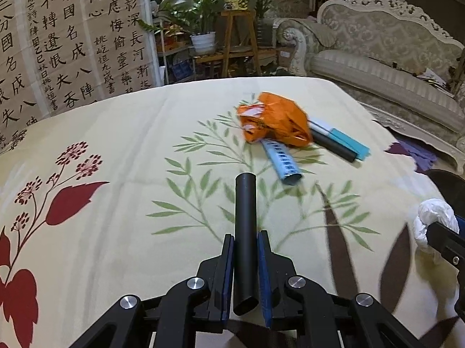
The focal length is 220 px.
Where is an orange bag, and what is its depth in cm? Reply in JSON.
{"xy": [277, 119], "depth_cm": 20.5}
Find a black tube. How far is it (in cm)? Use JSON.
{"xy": [245, 224], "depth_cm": 12.9}
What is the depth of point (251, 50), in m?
1.196
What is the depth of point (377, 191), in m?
0.182
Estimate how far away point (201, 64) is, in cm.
146.3
